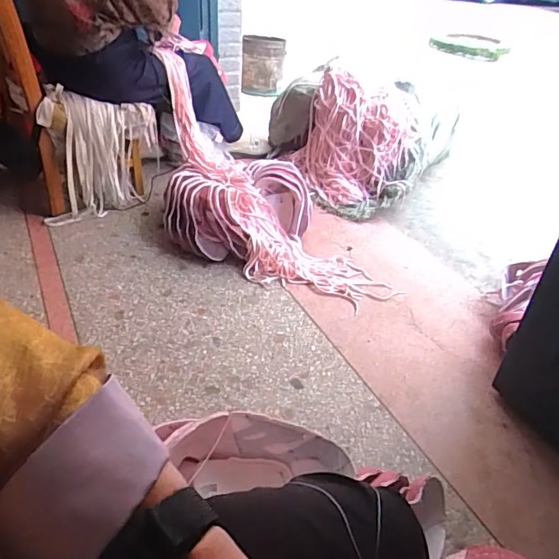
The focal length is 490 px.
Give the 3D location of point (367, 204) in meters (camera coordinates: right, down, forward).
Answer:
(0.303, -0.261, 1.685)

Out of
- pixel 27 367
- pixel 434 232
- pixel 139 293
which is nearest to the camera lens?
pixel 27 367

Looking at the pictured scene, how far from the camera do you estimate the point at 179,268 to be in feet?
4.423

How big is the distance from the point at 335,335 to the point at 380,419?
0.837 ft

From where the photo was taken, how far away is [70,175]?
4.865 feet

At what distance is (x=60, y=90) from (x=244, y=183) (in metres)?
0.566

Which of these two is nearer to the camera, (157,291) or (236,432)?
(236,432)

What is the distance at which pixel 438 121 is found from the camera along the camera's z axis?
1.855 meters

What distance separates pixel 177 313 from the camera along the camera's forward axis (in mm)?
1194

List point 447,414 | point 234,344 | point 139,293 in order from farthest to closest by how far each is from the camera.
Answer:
point 139,293, point 234,344, point 447,414

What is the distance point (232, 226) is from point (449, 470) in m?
0.807

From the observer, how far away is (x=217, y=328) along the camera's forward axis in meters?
1.163

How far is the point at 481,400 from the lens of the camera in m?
1.034

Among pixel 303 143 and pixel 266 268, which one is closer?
pixel 266 268

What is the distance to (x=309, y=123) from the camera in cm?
190.3

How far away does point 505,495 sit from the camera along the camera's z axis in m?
0.880

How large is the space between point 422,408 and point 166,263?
0.772 metres

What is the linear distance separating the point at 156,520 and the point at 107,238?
1.340 m

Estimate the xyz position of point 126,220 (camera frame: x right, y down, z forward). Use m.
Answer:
(-0.482, -0.188, 1.539)

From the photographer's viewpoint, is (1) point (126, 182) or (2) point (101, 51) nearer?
(2) point (101, 51)

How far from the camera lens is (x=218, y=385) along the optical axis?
40.37 inches

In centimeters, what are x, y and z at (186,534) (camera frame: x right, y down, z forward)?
(-4.3, 11.7, 22.4)

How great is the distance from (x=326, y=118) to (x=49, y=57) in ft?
3.097
